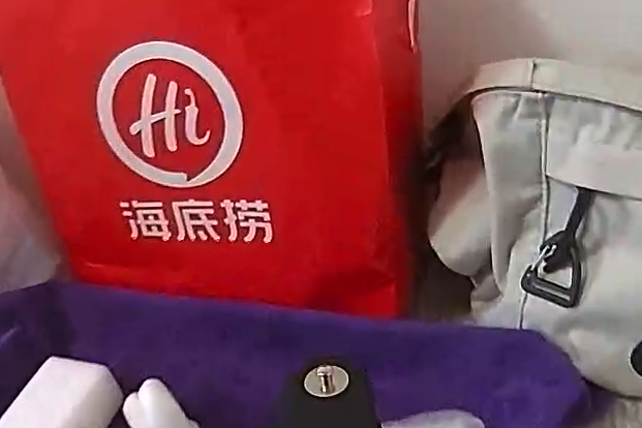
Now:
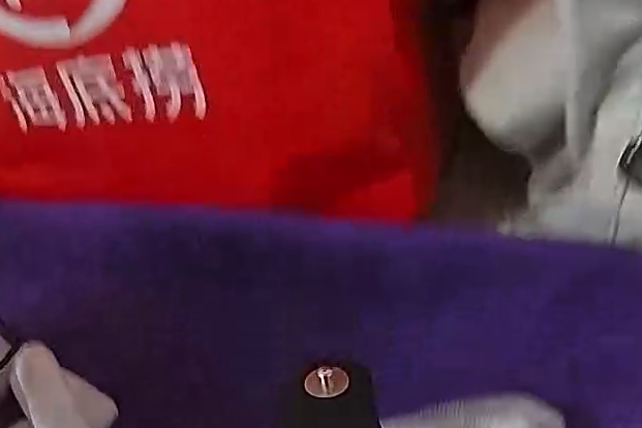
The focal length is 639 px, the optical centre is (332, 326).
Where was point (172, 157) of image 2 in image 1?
[242, 267]
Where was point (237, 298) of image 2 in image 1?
[279, 363]
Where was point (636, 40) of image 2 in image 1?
[534, 205]
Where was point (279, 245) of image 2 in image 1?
[311, 329]
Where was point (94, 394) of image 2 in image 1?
[186, 417]
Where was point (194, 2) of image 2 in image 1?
[274, 174]
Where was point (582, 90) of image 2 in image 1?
[501, 237]
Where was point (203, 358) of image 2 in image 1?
[257, 400]
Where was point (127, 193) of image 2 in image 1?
[205, 290]
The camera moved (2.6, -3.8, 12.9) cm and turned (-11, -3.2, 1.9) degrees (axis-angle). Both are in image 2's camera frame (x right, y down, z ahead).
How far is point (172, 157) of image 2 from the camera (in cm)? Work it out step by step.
Match in image 1: (242, 267)
Lens distortion: too large to triangulate
Depth by eye: about 23.0 cm
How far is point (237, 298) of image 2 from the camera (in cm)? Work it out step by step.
Match in image 1: (279, 363)
Lens distortion: small
With the camera's turn undone = (279, 363) rotated by (11, 3.2, -1.9) degrees = (314, 241)
Disparity in x = 314 - 237 = 77 px
Pixels from centre = 314 - 332 = -18 px
Depth = (focal length * move right - pixels from centre * move ahead) / disparity = (639 * 2.6 - (-18) * 12.9) / 77 = (1661.4 - (-232.2)) / 77 = 1893.6 / 77 = 24.6 cm
